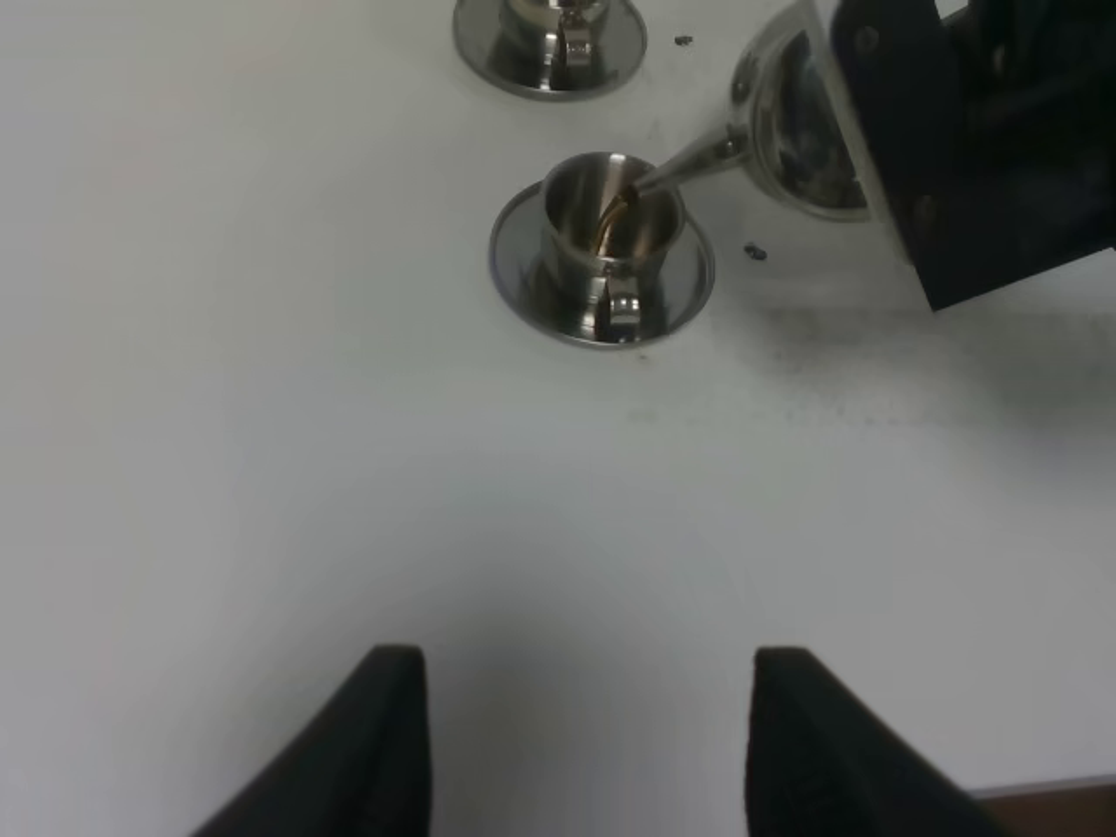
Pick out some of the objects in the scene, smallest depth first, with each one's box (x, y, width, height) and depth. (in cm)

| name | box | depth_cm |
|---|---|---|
| metal cup | [541, 153, 146, 178] | 41.1 |
| metal saucer | [490, 183, 225, 166] | 44.1 |
| metal saucer | [453, 0, 194, 101] | 50.7 |

